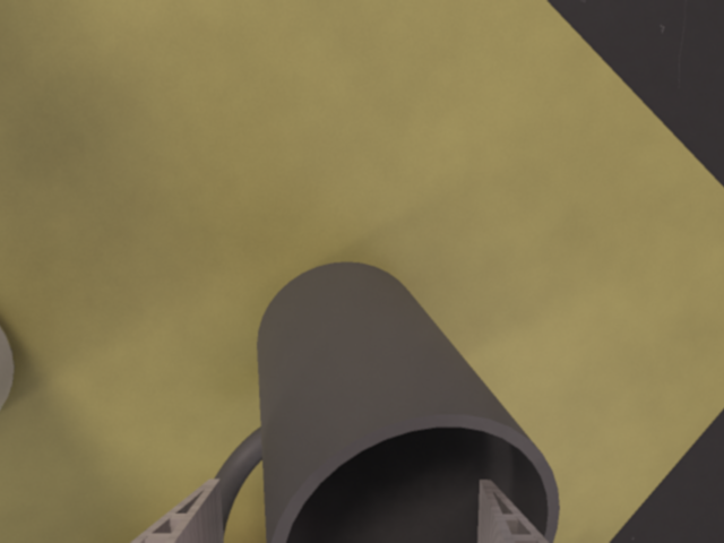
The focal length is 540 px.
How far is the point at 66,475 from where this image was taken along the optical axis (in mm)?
214

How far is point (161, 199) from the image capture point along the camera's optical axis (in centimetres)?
18.9

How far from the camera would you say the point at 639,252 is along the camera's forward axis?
236 mm

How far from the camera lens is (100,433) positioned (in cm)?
21.1

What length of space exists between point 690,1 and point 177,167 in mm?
204

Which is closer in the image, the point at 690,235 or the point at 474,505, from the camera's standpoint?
the point at 474,505

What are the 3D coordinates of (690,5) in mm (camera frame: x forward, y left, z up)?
(206, -128, 104)

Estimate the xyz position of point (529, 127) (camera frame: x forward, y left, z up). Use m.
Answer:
(0.207, -0.065, 0.056)

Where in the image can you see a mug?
(364,393)

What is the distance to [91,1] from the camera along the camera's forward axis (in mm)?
167

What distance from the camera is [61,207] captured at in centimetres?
18.4

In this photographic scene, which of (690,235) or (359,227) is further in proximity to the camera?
(690,235)

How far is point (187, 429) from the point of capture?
218 mm

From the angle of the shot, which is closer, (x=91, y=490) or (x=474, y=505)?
(x=474, y=505)

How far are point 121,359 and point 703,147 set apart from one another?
25.2 centimetres

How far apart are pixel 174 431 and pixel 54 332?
0.058 meters

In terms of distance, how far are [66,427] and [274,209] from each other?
0.373ft

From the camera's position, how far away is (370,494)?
0.588ft
